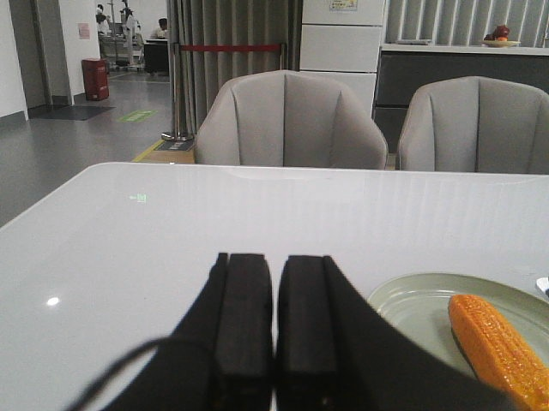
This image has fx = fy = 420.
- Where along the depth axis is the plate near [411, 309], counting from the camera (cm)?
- It's about 41.4 centimetres away.
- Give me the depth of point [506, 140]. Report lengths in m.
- Looks like 1.126 metres.
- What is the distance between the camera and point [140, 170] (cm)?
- Somewhere near 83.1 centimetres.
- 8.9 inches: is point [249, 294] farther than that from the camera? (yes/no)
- no
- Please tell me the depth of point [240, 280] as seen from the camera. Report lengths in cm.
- Looks like 10.0 centimetres.
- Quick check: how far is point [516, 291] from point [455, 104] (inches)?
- The distance is about 32.7 inches.
